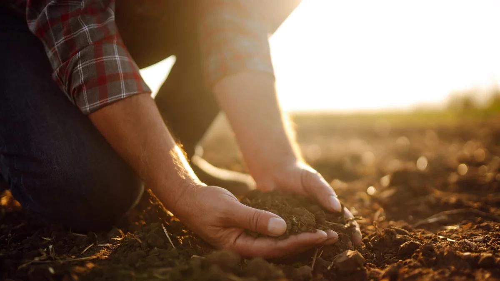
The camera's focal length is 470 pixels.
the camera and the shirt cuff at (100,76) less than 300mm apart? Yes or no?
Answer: No.
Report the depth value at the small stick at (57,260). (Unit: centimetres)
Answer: 51.2cm.
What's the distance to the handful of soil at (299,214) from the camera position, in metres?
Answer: 0.561m.
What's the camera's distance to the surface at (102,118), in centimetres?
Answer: 57.2cm.
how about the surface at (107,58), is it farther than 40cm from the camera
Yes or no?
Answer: Yes.
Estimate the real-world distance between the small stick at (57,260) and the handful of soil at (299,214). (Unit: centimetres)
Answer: 27.6cm.
